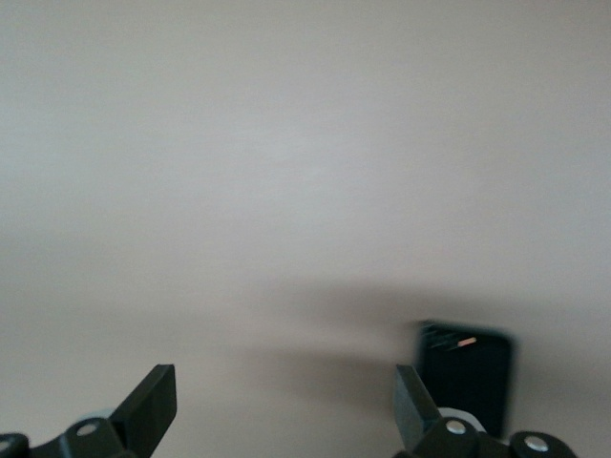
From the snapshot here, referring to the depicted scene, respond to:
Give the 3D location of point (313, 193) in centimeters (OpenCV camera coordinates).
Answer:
(0.4, -3.2, 29.8)

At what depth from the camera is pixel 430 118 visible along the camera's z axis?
284mm

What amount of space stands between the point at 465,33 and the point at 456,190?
118 mm

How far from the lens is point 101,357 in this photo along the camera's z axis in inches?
12.83

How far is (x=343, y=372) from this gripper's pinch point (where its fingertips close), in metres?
0.15

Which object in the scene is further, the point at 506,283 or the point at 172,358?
the point at 172,358

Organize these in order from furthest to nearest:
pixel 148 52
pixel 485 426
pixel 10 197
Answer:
pixel 10 197
pixel 148 52
pixel 485 426

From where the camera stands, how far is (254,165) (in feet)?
0.99

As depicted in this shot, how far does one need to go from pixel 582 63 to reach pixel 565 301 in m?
0.18

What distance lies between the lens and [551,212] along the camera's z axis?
0.27 m

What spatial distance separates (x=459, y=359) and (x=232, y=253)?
191 millimetres

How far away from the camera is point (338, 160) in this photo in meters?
0.29

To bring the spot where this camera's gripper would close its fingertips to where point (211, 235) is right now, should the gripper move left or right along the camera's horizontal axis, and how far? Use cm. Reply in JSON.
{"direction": "left", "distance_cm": 7.1}

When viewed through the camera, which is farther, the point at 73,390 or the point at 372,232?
the point at 73,390

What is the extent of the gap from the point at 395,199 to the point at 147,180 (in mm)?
208

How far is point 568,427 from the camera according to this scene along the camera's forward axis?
0.28 meters

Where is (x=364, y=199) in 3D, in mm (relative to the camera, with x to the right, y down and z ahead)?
(44, -26, 293)

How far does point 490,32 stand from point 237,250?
0.846 feet

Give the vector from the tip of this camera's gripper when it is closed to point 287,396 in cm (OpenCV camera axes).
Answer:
(-0.7, 7.3, 14.1)

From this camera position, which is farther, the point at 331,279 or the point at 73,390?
the point at 73,390

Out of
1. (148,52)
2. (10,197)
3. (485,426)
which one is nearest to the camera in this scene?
(485,426)

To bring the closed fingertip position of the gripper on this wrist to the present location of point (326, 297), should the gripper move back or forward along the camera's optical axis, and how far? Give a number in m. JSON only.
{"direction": "forward", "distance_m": 0.135}

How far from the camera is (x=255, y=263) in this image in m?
0.31

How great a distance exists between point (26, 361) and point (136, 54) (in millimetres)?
292

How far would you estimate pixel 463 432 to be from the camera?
0.331 feet

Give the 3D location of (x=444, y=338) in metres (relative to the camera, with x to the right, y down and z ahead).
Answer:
(0.097, 0.075, 0.264)

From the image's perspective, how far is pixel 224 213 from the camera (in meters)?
0.31
